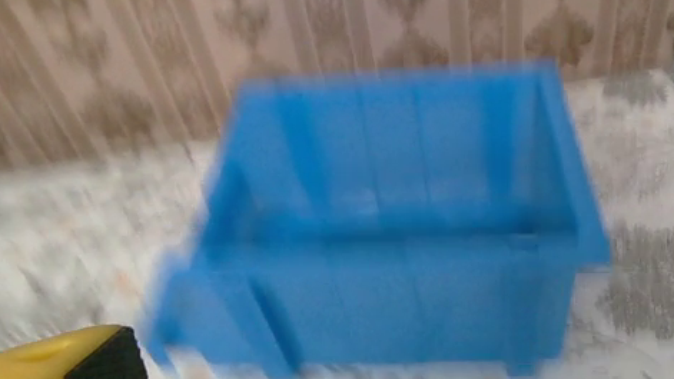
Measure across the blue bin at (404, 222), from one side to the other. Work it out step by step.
True span ≈ 17.6 cm
Edges: (369, 74), (376, 363)
Span in pixels = sqrt((376 - 369)^2 + (363 - 74)^2) = 289 px
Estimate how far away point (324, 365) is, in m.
0.330
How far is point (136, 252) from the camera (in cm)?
41.7
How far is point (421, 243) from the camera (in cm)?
39.5
